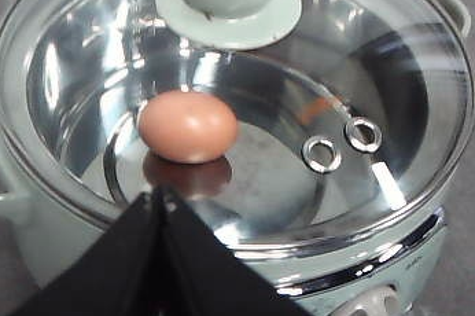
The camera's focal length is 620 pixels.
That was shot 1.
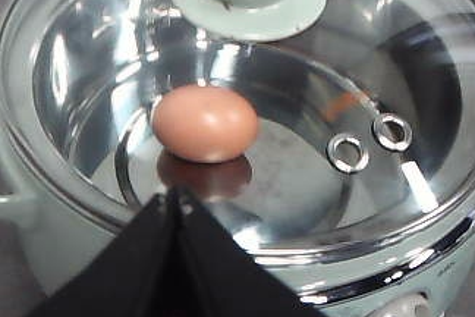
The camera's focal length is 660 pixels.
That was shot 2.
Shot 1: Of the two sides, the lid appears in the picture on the right.
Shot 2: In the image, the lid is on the right.
